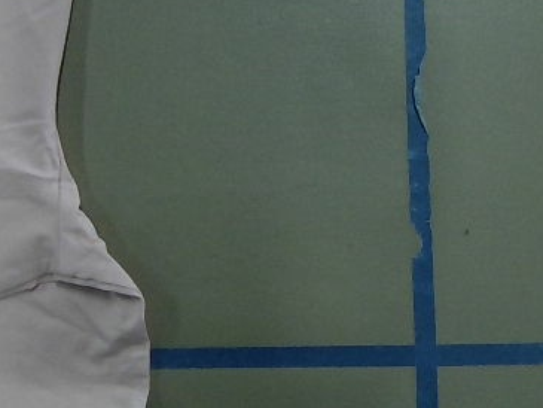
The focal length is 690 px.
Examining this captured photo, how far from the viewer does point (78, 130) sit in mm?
341

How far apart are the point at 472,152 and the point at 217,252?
13.1 cm

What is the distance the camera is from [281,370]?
1.086 feet

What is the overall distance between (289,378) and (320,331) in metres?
0.027

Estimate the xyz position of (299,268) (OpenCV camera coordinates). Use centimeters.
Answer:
(1.4, 3.1, 33.2)

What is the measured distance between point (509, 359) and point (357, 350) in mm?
70

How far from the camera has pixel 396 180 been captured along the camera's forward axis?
0.330 metres

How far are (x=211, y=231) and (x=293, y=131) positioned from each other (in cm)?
6.3

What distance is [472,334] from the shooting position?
12.83 inches

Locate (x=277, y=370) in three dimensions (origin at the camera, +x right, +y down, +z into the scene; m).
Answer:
(0.003, 0.079, 0.331)

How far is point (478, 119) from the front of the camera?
1.077ft

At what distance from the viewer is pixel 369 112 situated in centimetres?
33.2

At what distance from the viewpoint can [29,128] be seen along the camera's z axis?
342 millimetres

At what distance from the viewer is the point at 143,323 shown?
33.3 centimetres

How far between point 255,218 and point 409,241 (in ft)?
0.246

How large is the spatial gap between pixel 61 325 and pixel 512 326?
8.47 inches

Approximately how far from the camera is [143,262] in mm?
337

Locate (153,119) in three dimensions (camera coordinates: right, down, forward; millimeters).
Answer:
(-58, -42, 338)
